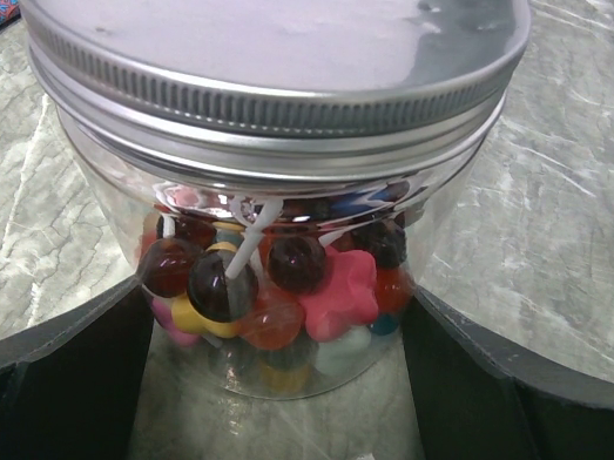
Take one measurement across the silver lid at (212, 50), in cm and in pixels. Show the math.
Actual size ≈ 6.8 cm
Edge pixels: (31, 50), (523, 50)
Apparent size = 523 − 31 = 492 px
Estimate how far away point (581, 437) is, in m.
0.06
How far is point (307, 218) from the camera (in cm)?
7.2
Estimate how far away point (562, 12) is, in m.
0.28
